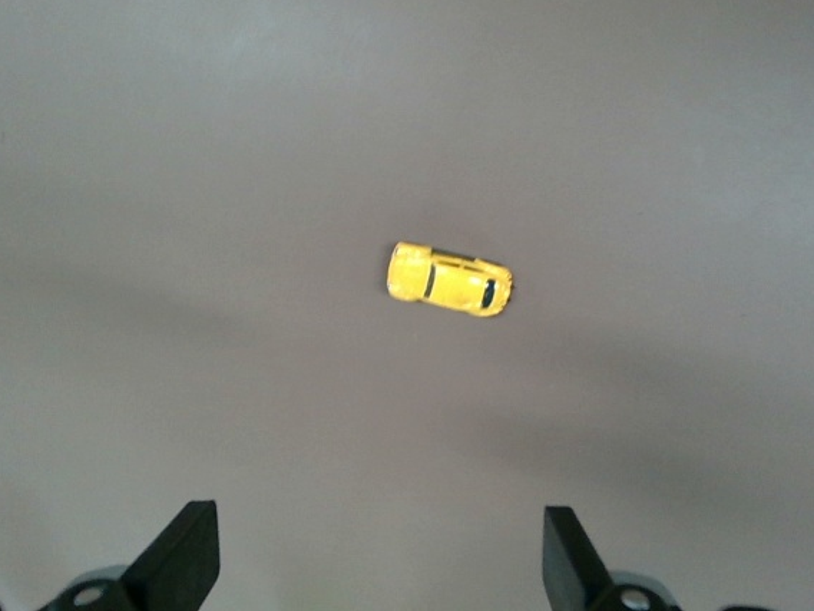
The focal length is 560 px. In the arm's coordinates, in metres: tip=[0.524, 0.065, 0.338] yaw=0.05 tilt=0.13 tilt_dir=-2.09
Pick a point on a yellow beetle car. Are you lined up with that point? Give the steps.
Yellow beetle car: at (449, 280)
Going straight down, the gripper lands at: (431, 303)
Offset right in the picture ≈ 0.014 m
Offset up in the picture ≈ 0.019 m
Picture right, in the arm's axes = (cos(yaw), sin(yaw)) = (cos(0.05), sin(0.05)) = (0.999, 0.050)
Picture up, in the arm's axes = (-sin(yaw), cos(yaw)) = (-0.050, 0.999)
Move = offset right · picture right + offset up · picture up = 0.014 · (0.999, 0.050) + 0.019 · (-0.050, 0.999) = (0.013, 0.020) m
New position = tip + move = (0.524, 0.065) + (0.013, 0.020) = (0.537, 0.085) m
Length of the move = √(0.013² + 0.020²) = 0.024 m
Lined up (within 0.02 m)? 0.024 ≥ 0.02, so no
